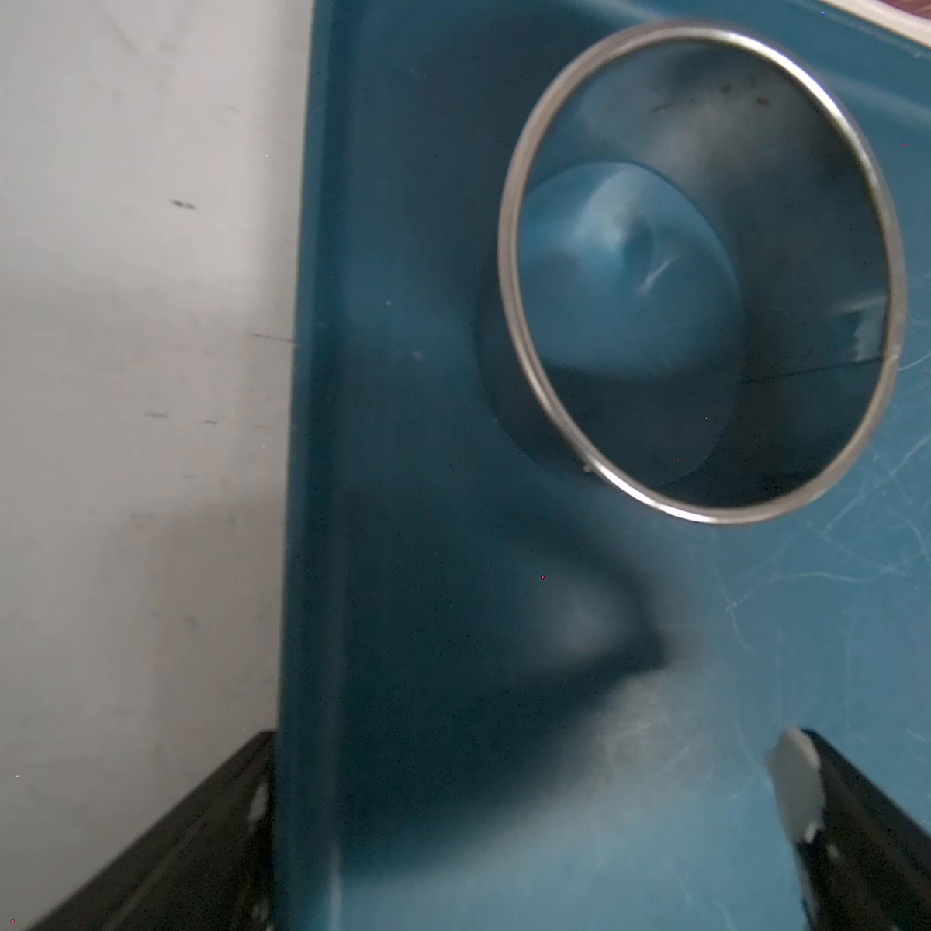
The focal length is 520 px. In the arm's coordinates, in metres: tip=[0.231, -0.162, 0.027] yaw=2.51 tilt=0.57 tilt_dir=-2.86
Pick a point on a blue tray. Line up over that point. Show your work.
Blue tray: at (554, 661)
Going straight down, the gripper lands at: (518, 713)
Offset right in the picture ≈ 0.009 m
Offset up in the picture ≈ 0.009 m
Picture right, in the arm's axes = (cos(yaw), sin(yaw)) = (cos(2.51), sin(2.51)) = (-0.807, 0.590)
Picture up, in the arm's axes = (-sin(yaw), cos(yaw)) = (-0.590, -0.807)
Move = offset right × picture right + offset up × picture up = 0.009 × (-0.807, 0.590) + 0.009 × (-0.590, -0.807) = (-0.013, -0.002) m
New position = tip + move = (0.231, -0.162) + (-0.013, -0.002) = (0.218, -0.164) m
Length of the move = √((-0.013)² + (-0.002)²) = 0.013 m
Already lined up (within 0.02 m)? 0.013 < 0.02, so yes
